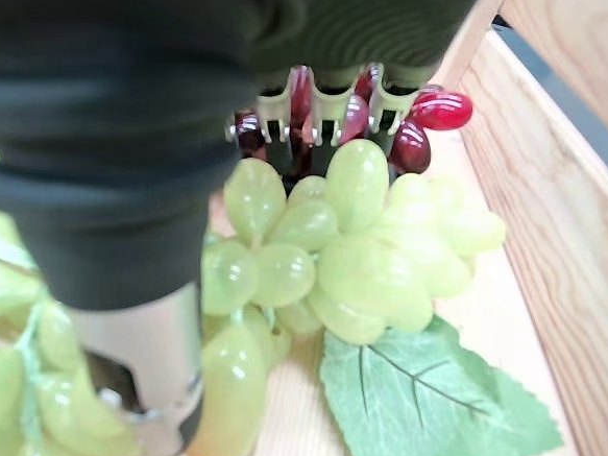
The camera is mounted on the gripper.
Query: Please identify which of the point at 104,4 and the point at 570,335 is nearest the camera.
Result: point at 104,4
Query: Depth to the point at 362,322, please. (Unit: m)
Result: 0.120
Query: What distance separates the point at 183,418 from the camera, in m?
Result: 0.074
Query: How far is the point at 570,152 from where the picture was taken, in m?
Result: 0.210
Query: Quick one: depth of the point at 69,436, in m?
Result: 0.091
